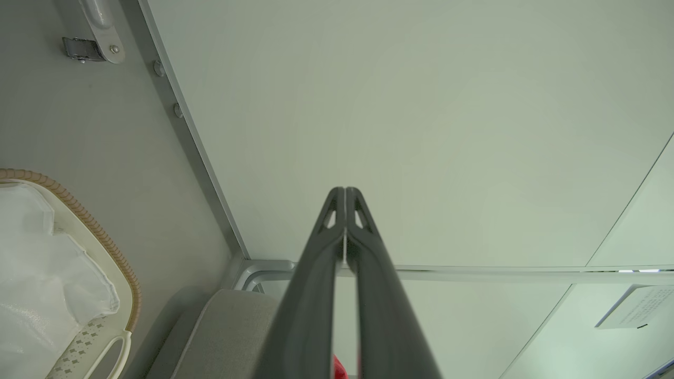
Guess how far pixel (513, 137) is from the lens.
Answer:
56 centimetres
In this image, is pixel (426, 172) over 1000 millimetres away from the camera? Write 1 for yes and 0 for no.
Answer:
0
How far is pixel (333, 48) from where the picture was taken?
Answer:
51 centimetres
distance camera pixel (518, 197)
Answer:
65 centimetres
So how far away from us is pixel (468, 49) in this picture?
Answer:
47 centimetres
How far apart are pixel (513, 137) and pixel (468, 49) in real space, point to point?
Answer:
22 centimetres
